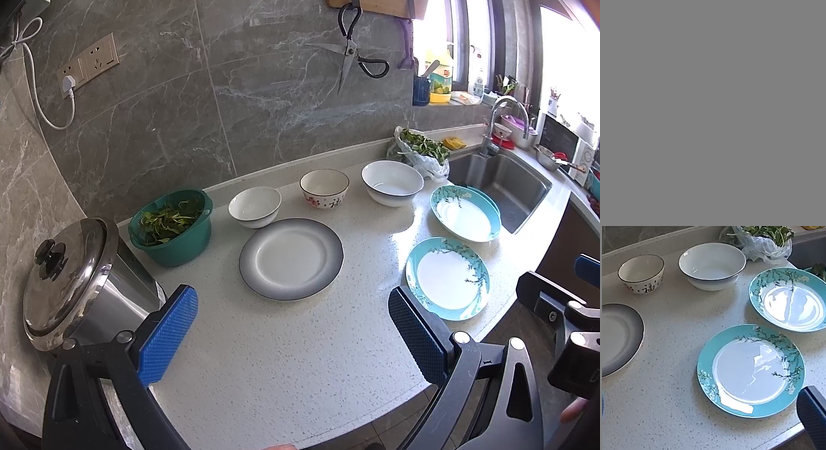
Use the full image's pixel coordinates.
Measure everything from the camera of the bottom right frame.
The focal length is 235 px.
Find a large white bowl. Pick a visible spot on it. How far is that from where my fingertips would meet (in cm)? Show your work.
Where the fingertips would meet: at (699, 383), depth ≈ 12.9 cm
Large white bowl: at (712, 266), depth ≈ 59.3 cm
Ahead = object depth − fingertip depth = 59.3 − 12.9 = 46.4 cm
Right of the fingertips ≈ 3.7 cm
Down from the fingertips ≈ -17.2 cm
Total distance = √(ahead² + right² + down²) = √(46.4² + 3.7² + (-17.2)²) = 49.6 cm
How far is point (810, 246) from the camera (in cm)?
81.8
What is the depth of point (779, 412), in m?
0.322
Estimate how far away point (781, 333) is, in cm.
42.1
